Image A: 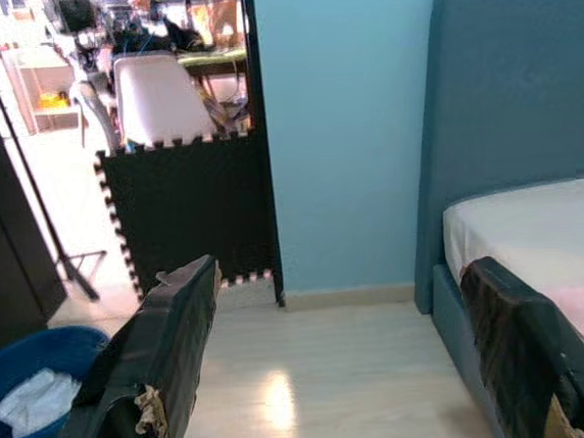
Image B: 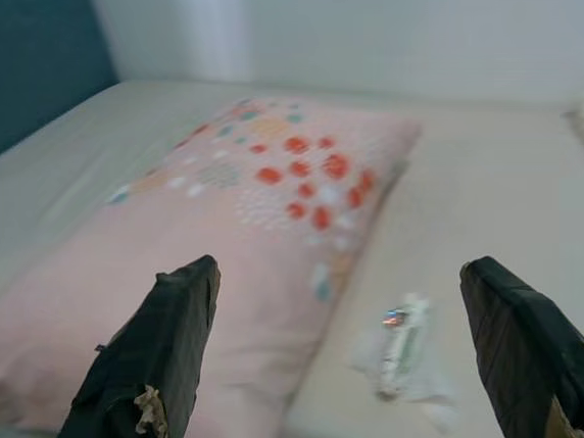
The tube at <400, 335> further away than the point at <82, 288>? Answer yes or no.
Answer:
Yes.
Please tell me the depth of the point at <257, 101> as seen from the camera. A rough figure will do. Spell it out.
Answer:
Sixty-seven centimetres.
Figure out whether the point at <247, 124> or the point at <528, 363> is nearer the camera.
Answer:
The point at <528, 363>.
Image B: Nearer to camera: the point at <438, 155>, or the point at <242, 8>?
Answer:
The point at <438, 155>.
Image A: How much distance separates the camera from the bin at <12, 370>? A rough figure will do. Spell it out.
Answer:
Eighty-seven centimetres.
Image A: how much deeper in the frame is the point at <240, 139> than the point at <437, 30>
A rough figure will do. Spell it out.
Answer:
Twenty-seven centimetres.
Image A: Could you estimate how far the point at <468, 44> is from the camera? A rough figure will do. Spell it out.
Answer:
Eighty-seven centimetres.
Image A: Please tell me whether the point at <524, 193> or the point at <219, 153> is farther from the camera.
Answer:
The point at <219, 153>.
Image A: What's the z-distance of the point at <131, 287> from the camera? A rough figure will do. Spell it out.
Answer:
One hundred thirty-nine centimetres.
